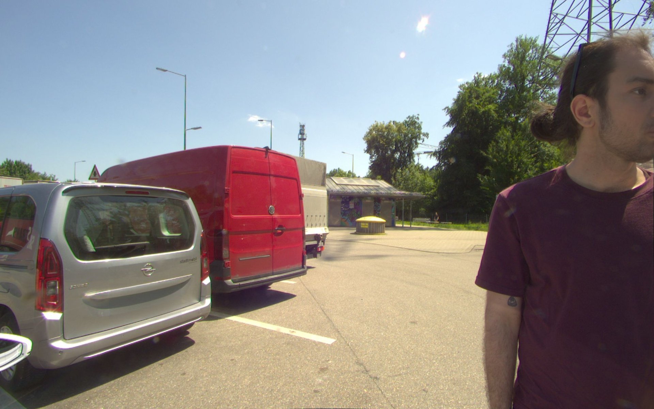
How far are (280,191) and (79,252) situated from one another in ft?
10.8

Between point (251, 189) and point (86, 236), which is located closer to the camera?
point (86, 236)

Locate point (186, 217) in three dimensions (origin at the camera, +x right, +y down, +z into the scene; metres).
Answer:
(-1.63, 0.08, 3.88)

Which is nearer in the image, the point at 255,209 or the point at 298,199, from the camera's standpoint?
the point at 255,209

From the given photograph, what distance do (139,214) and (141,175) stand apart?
140 inches

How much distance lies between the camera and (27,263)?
8.92 ft

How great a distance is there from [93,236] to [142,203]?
0.56 metres

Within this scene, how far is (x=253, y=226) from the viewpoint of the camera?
5211 mm

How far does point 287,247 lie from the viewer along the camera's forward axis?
579cm

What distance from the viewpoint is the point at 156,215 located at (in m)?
4.24

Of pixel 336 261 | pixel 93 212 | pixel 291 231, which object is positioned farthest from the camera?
pixel 336 261

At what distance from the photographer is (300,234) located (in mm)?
6168

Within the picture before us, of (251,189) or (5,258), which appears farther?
(251,189)

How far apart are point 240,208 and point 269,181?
733 mm

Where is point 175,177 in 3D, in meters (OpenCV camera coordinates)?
(-2.56, -0.54, 5.65)

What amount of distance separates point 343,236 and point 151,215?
16.4 meters

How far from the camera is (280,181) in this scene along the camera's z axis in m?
5.79

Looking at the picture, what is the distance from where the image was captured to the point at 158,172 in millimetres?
6063

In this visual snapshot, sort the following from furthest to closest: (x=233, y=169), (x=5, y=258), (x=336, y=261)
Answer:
(x=336, y=261)
(x=233, y=169)
(x=5, y=258)

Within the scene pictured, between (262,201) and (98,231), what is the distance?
2.64 meters

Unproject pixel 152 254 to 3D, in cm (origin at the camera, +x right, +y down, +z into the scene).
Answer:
(-178, 43, 339)

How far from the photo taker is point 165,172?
5.91 m

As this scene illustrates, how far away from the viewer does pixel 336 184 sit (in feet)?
99.3
